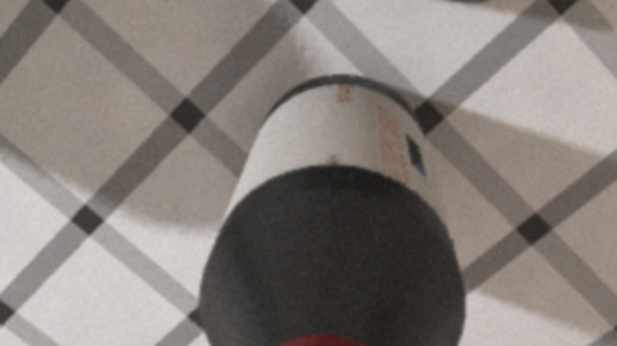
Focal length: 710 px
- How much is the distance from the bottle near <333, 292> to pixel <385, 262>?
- Approximately 1.3 centimetres.
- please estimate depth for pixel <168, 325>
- Approximately 28.6 centimetres.
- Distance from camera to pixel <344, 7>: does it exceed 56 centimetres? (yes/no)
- No.
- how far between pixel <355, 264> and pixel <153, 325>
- Approximately 16.9 centimetres.
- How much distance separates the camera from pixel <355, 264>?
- Approximately 14.0 centimetres.
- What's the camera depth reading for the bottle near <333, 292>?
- Approximately 13.6 centimetres.
